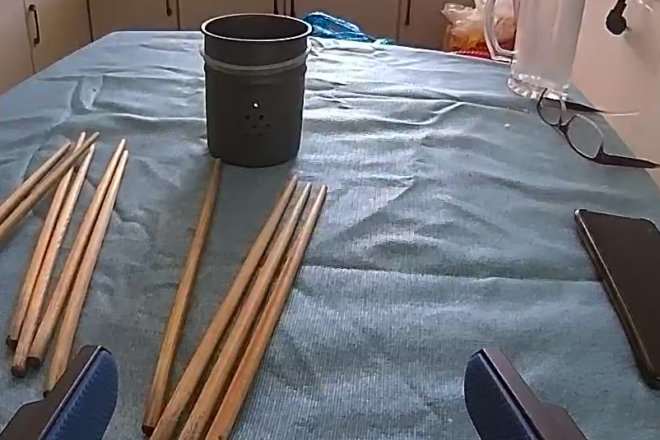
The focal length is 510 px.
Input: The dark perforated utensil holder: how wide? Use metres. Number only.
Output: 0.073
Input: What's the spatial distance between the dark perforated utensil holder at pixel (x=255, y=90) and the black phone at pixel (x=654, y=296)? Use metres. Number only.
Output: 0.300
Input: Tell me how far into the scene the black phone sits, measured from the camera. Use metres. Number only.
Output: 0.250
